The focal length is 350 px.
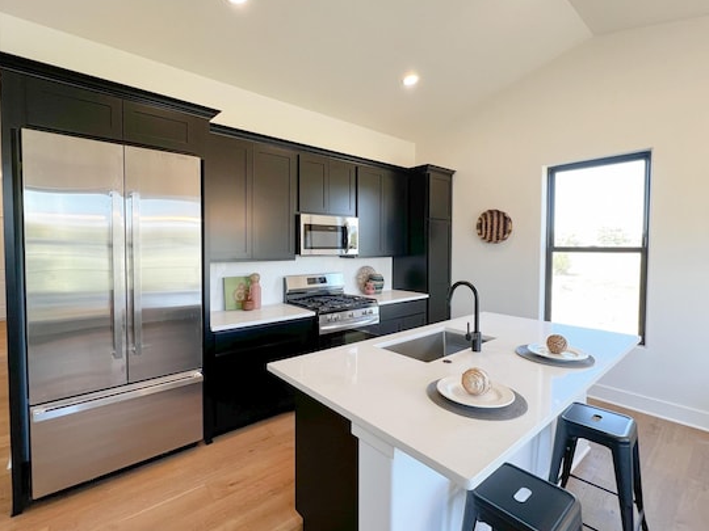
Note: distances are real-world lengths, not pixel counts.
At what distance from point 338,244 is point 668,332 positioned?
300cm

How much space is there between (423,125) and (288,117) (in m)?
1.78

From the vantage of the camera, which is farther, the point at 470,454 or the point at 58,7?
the point at 58,7

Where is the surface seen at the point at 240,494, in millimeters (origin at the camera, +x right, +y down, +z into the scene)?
(-663, 1334, 2036)

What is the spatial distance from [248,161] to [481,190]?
8.81 feet

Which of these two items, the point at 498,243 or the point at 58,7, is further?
the point at 498,243

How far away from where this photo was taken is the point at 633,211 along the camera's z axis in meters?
3.18

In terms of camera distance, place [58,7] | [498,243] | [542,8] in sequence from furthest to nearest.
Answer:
[498,243] > [542,8] > [58,7]

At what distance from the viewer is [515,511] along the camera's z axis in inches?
45.5

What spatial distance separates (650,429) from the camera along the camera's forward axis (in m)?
2.80

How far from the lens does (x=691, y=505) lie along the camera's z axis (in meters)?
1.99

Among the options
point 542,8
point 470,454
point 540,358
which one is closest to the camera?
point 470,454

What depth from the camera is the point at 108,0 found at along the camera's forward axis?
204 cm

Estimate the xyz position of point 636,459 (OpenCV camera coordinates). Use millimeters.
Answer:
(1362, 938, 1707)

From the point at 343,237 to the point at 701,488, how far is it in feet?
10.2

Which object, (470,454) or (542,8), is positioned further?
(542,8)

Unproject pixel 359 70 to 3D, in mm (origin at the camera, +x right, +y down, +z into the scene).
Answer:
(39, -1796, 3127)

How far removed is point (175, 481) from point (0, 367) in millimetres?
3539

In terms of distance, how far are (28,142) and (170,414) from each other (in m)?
1.79

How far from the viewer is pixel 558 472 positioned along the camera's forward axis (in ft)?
5.90

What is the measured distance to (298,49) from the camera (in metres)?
2.75

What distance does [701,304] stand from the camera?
279 cm

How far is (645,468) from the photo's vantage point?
233 cm
